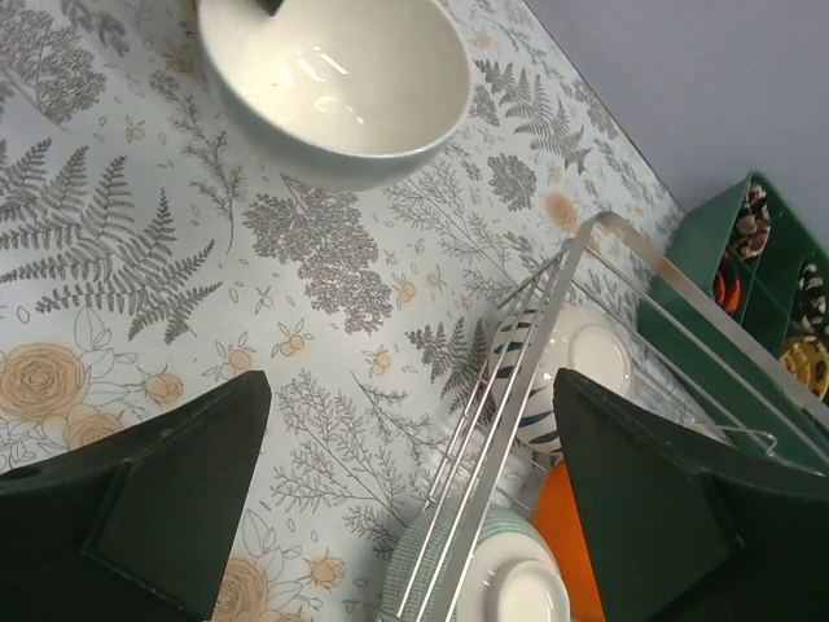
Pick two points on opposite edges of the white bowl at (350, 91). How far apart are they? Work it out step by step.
True span ≈ 11.1 cm
Edge pixels: (215, 95), (470, 95)
Apparent span = 470 - 215 = 255 px
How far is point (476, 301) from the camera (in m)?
0.40
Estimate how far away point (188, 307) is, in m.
0.30
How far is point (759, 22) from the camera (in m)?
0.48
